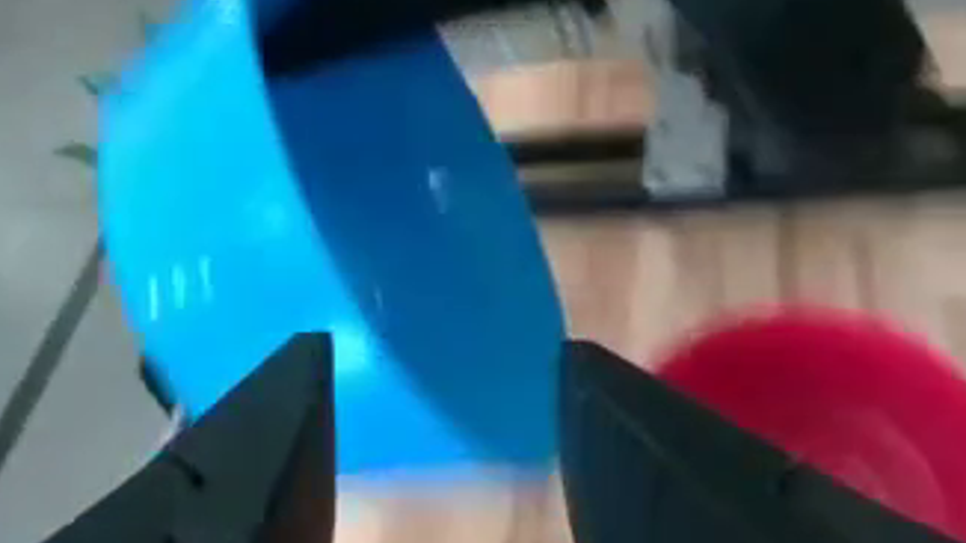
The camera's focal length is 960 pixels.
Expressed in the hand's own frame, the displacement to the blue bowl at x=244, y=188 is 3 cm to the left, 0 cm up and 5 cm forward.
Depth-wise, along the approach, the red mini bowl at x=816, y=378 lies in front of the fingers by 22 cm.
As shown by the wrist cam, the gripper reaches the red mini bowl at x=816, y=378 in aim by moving down.
